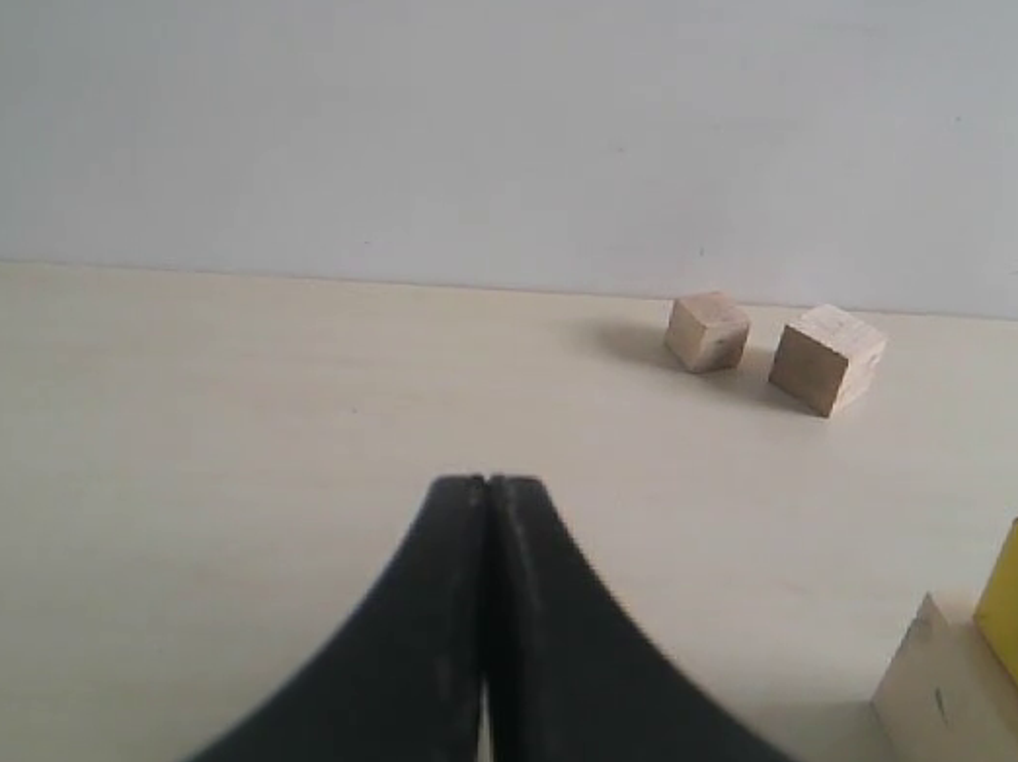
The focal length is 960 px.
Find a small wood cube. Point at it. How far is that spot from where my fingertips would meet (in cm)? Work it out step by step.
Where the fingertips would meet: pixel (499, 547), depth ~ 12.0 cm
Small wood cube: pixel (829, 353), depth ~ 63.1 cm
Forward = object depth - fingertip depth = 63.1 - 12.0 = 51.1 cm
Right of the fingertips ~ 22.3 cm
Down from the fingertips ~ 0.9 cm
Distance = sqrt(forward**2 + right**2 + down**2) = sqrt(51.1**2 + 22.3**2 + 0.9**2) = 55.8 cm
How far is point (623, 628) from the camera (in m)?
0.083
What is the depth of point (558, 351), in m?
0.677
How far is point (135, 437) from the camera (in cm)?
56.4
